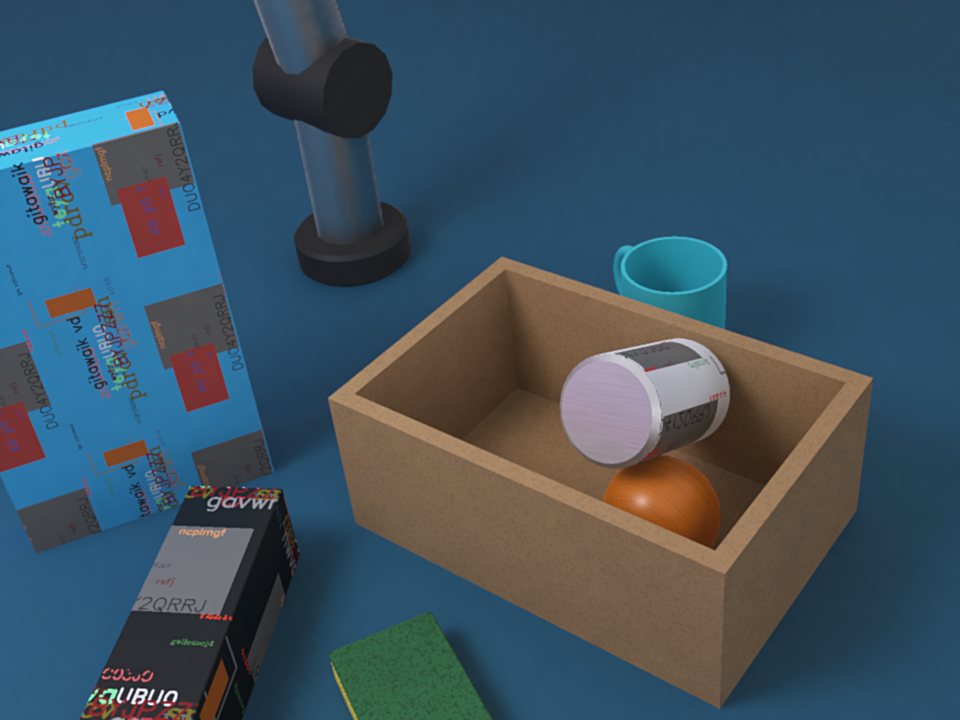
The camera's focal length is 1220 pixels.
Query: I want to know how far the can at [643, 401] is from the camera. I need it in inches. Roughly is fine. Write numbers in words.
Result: thirty inches
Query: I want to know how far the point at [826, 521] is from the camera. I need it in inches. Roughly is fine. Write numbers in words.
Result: thirty-two inches
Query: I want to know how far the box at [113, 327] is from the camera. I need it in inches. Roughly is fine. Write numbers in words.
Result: thirty-three inches
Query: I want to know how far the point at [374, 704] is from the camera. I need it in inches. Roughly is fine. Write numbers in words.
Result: twenty-nine inches
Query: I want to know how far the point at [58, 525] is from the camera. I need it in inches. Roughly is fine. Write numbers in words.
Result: thirty-six inches
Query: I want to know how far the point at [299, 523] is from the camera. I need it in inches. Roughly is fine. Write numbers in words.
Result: thirty-six inches
